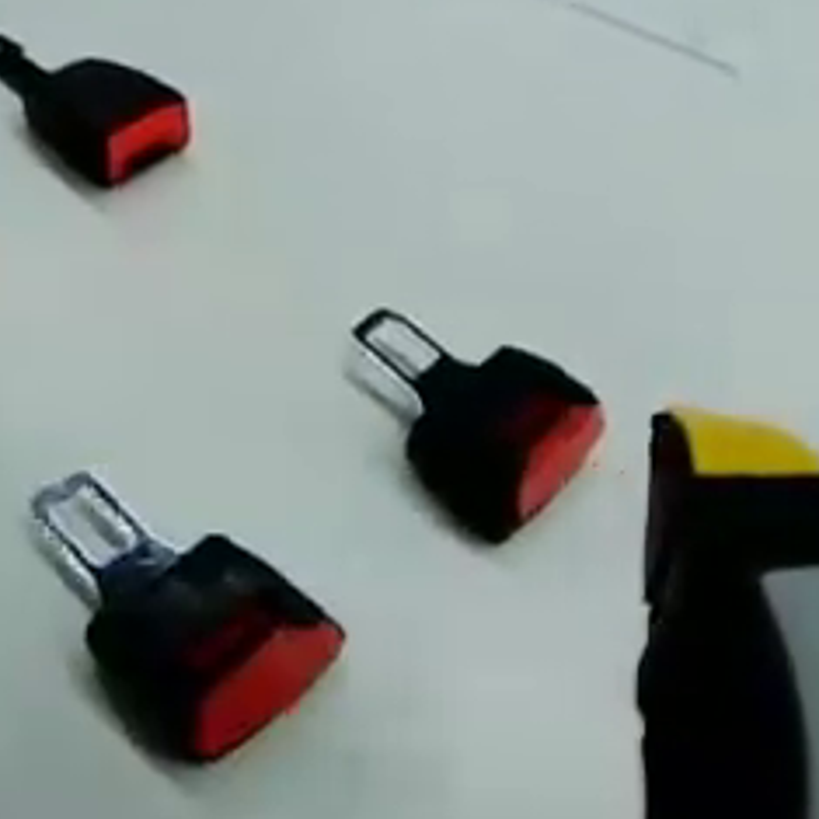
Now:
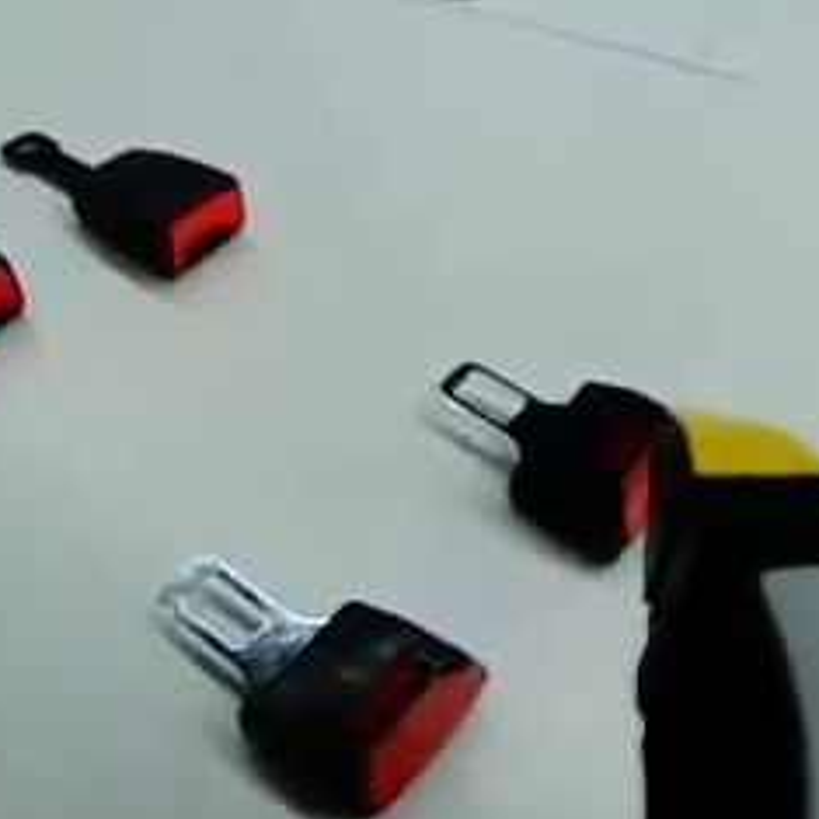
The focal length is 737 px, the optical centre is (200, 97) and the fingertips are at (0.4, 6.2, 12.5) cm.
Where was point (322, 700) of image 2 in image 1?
[167, 633]
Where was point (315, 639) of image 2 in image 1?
[172, 568]
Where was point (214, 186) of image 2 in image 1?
[160, 101]
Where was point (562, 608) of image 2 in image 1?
[447, 577]
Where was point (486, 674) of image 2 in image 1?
[342, 633]
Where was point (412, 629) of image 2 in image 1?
[270, 573]
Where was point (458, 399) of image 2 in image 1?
[369, 345]
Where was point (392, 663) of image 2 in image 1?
[241, 606]
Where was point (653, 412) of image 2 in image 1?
[571, 389]
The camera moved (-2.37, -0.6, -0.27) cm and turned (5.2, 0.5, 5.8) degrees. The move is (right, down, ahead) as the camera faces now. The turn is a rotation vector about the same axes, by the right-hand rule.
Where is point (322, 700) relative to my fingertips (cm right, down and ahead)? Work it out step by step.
Match in image 1: (167, 633)
Lens distortion: too large to triangulate
Estimated depth ≈ 12.6 cm
Right of the camera ≈ 2.8 cm
Down from the camera ≈ 13.9 cm
Offset = (right, down, depth) - fingertips = (2.8, 13.9, 12.6) - (0.4, 6.2, 12.5) = (2.4, 7.7, 0.1) cm
Would closing now pinch that exact spot? no
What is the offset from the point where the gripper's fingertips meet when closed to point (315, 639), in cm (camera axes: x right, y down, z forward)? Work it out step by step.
Match in image 1: (172, 568)
Lens distortion: too large to triangulate
Estimated depth ≈ 14.4 cm
Right of the camera ≈ 2.8 cm
Down from the camera ≈ 13.4 cm
Offset = (right, down, depth) - fingertips = (2.8, 13.4, 14.4) - (0.4, 6.2, 12.5) = (2.4, 7.2, 1.9) cm
Would closing now pinch that exact spot? no
